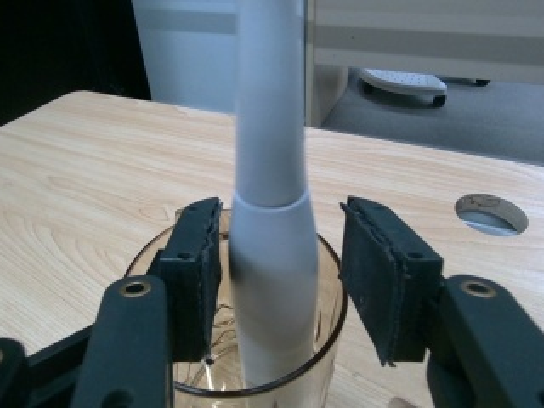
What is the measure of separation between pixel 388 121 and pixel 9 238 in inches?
57.36

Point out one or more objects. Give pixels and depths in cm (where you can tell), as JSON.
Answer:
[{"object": "clear amber cup", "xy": [320, 340]}, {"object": "toothbrush", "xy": [271, 211], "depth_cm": 7.8}]

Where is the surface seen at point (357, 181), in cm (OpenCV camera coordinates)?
(7.5, -2.0, 33.0)

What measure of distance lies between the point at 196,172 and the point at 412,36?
1025 millimetres

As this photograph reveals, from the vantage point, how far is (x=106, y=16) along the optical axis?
133.2 centimetres

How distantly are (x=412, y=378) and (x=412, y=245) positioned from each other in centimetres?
15.2

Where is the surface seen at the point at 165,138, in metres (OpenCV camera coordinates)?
(-0.119, -0.073, 0.405)

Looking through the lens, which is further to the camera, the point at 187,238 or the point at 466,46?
the point at 466,46

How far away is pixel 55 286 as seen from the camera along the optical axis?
25.0 centimetres

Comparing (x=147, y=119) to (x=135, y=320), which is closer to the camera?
(x=135, y=320)

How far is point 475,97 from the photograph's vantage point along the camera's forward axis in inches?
64.60

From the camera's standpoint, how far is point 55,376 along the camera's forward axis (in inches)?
2.37

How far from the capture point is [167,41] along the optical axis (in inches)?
58.36

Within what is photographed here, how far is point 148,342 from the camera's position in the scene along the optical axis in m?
0.06

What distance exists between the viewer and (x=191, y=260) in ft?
0.24

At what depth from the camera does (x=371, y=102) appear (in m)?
1.67

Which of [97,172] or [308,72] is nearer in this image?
[97,172]

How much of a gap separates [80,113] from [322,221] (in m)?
0.36
